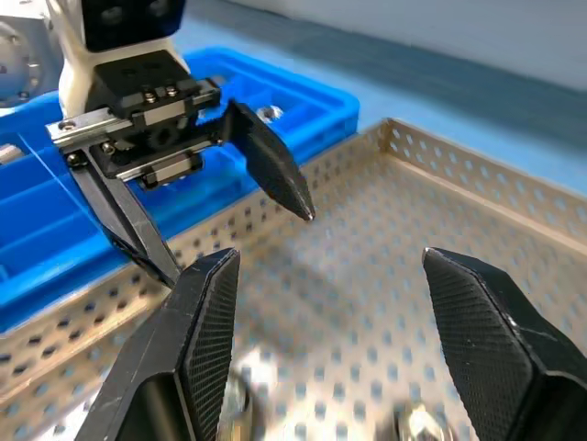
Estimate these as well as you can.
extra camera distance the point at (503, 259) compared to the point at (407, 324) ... 3.5 centimetres
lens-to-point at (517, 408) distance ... 6.1 centimetres
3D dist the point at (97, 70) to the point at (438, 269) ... 15.7 centimetres
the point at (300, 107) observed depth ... 36.1 centimetres
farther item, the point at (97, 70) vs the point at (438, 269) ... the point at (97, 70)
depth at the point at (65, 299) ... 19.4 centimetres
